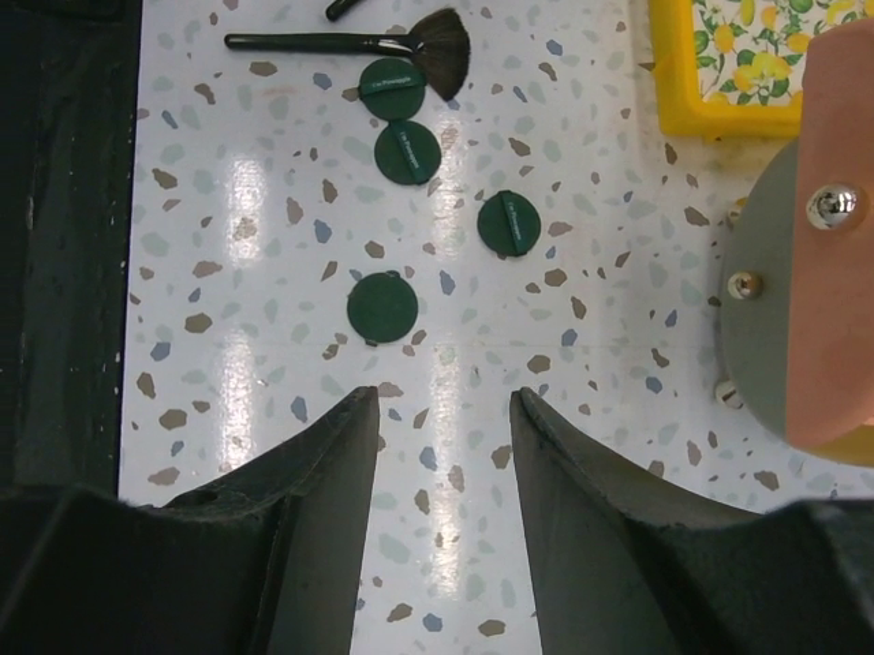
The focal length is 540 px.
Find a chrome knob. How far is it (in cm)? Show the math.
Pixel: (836, 204)
Endpoints: (826, 186), (844, 223)
Size in the image = √((844 − 826)² + (223 − 186)²) = 41 px
Real size ≈ 1.8 cm
Depth = focal length × real size ÷ size in the image = 540 × 1.8 ÷ 41 = 23.7 cm
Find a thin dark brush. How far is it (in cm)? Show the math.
Pixel: (444, 55)
Endpoints: (420, 67), (469, 42)
Size in the image = √((469 − 420)² + (67 − 42)²) = 55 px
Real size ≈ 4.5 cm
Depth = focal length × real size ÷ size in the image = 540 × 4.5 ÷ 55 = 44.2 cm
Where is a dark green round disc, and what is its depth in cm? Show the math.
Pixel: (384, 306)
Endpoints: (358, 283), (407, 332)
Size in the image = √((407 − 358)² + (332 − 283)²) = 69 px
Real size ≈ 5.2 cm
Depth = focal length × real size ÷ size in the image = 540 × 5.2 ÷ 69 = 40.7 cm
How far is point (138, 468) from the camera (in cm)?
37.7
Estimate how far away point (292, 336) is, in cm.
40.0
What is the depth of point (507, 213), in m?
0.421
